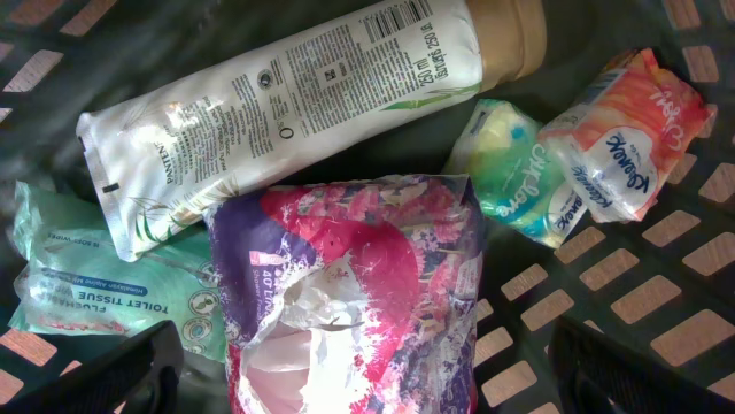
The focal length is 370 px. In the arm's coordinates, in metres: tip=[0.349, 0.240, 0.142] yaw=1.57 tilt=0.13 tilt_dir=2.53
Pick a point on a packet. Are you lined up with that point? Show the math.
Packet: at (87, 293)
Spot straight below the gripper: (351, 190)
Gap right in the picture ~ -0.128 m
Gap up in the picture ~ -0.037 m
Picture right, in the arm's axes = (cos(yaw), sin(yaw)) = (cos(1.57), sin(1.57)) = (0.001, 1.000)
Picture up, in the arm's axes = (-sin(yaw), cos(yaw)) = (-1.000, 0.001)
Move = gap right * picture right + gap up * picture up = -0.128 * (0.001, 1.000) + (-0.037) * (-1.000, 0.001) = (0.037, -0.128) m
Target = tip + move = (0.349, 0.240) + (0.037, -0.128) = (0.386, 0.112) m
Length of the move = sqrt(0.037**2 + (-0.128)**2) = 0.133 m
Lined up (within 0.02 m)? 0.133 >= 0.02, so no
